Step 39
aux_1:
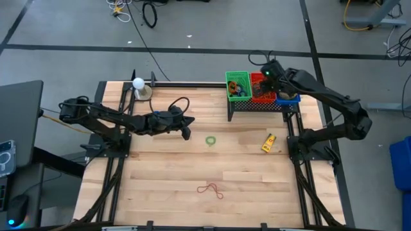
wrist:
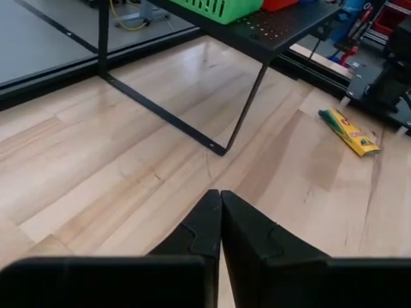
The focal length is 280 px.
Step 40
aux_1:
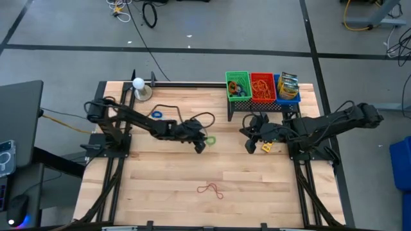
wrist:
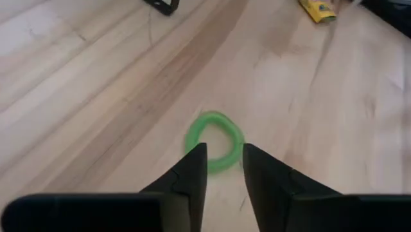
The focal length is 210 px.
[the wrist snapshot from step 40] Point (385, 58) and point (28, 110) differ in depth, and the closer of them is point (28, 110).
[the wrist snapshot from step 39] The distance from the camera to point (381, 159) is 42.4 centimetres.
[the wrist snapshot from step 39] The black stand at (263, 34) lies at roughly 26.6 centimetres from the camera.
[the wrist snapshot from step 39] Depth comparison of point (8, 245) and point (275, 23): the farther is point (275, 23).
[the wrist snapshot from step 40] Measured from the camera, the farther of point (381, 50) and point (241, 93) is point (381, 50).
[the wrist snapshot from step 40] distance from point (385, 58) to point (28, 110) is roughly 45.7 centimetres
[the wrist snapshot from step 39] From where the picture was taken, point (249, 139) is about 37.2 centimetres away.
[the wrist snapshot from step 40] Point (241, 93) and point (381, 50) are 29.3 centimetres apart.
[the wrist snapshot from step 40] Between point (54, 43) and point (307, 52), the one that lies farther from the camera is point (307, 52).
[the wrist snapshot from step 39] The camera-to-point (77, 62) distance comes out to 35.8 centimetres.
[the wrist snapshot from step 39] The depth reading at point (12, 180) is 23.8 centimetres.
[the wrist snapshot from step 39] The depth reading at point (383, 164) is 41.6 centimetres.
